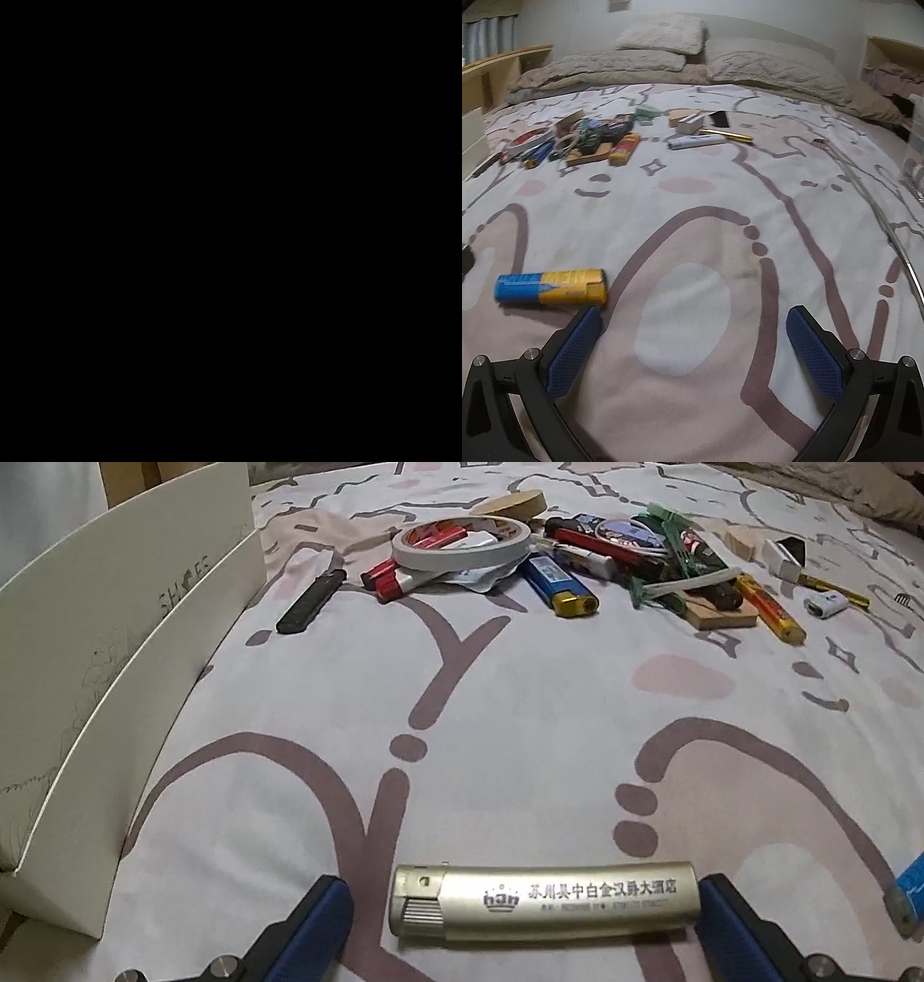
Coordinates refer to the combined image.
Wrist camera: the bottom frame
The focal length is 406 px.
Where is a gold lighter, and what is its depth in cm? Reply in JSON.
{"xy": [541, 903], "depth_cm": 9.4}
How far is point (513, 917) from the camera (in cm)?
9.3
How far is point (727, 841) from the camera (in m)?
0.113
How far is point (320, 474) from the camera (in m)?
0.504
